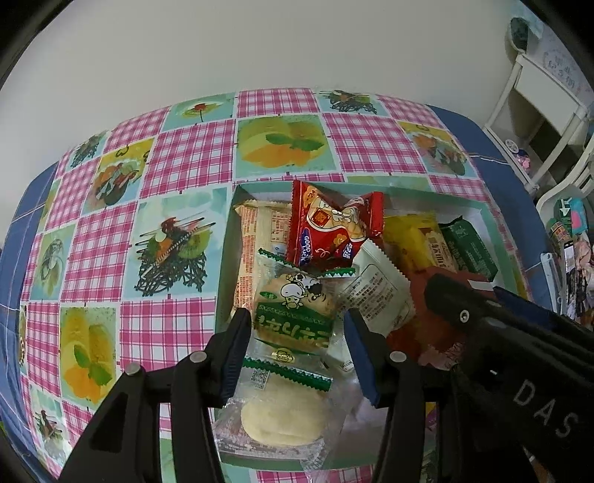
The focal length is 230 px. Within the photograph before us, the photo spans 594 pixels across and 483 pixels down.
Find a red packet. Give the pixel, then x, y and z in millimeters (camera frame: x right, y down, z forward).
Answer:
[327, 227], at (22, -20, 161)

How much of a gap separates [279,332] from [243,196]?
0.425 feet

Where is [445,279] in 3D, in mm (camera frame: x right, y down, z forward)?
(73, 12, 94)

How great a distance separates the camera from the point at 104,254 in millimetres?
195

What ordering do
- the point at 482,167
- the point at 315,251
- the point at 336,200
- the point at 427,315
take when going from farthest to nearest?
the point at 482,167 > the point at 336,200 > the point at 315,251 > the point at 427,315

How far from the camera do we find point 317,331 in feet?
0.400

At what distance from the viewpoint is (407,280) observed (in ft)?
0.491

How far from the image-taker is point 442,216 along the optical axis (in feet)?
0.710

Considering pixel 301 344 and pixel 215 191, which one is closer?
pixel 301 344

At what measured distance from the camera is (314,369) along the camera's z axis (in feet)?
0.418

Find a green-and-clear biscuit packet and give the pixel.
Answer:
(293, 316)

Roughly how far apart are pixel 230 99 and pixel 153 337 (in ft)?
1.144

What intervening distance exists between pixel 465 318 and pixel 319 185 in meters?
0.167

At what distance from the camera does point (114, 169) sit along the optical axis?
244 mm

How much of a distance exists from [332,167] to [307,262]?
0.139 m

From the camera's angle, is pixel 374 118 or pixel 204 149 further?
pixel 374 118

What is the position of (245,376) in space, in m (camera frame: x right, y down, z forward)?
(-0.031, 0.074, 0.124)

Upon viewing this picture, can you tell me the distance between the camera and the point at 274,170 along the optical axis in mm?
241

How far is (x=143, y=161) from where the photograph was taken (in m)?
0.247

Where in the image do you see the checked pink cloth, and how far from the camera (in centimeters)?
(186, 156), 24.7 centimeters
